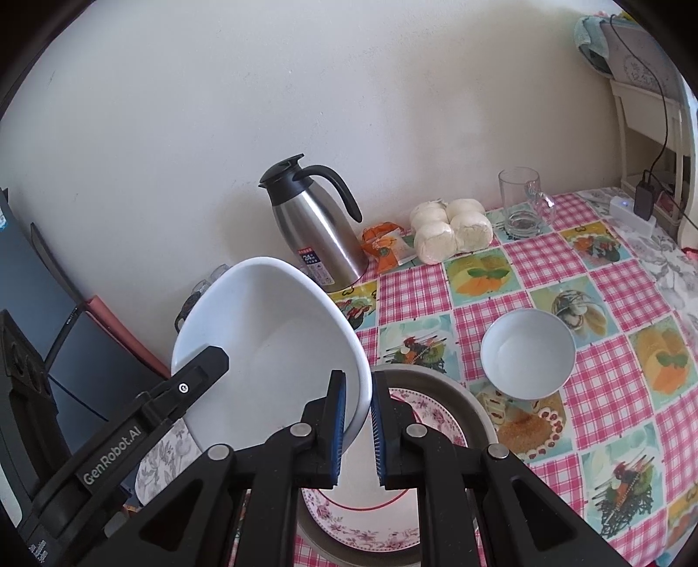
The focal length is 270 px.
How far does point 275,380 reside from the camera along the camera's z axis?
154 millimetres

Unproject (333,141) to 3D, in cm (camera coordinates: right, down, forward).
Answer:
(-4.3, -35.0, 48.6)

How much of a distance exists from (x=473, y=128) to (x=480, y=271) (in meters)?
0.313

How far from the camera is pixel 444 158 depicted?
1.596 feet

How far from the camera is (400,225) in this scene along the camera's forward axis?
24.19 inches

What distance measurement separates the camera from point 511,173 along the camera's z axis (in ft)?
1.250

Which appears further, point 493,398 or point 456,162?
point 456,162

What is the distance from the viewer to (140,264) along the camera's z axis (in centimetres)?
79.1

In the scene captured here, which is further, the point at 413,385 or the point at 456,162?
the point at 456,162

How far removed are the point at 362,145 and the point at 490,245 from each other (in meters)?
0.328

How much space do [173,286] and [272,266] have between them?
97.8 centimetres

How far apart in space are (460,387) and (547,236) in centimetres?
35.9

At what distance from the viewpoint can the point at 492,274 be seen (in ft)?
1.289

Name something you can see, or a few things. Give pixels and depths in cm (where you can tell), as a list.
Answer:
- counter (611, 278)
- grey dish (471, 406): 23.1 cm

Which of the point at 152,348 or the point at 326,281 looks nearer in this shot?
the point at 326,281

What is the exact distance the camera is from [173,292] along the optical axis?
87.7 centimetres

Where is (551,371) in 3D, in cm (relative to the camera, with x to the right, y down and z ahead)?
(21.9, 7.1, 23.2)

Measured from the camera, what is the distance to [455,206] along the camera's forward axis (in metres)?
0.446
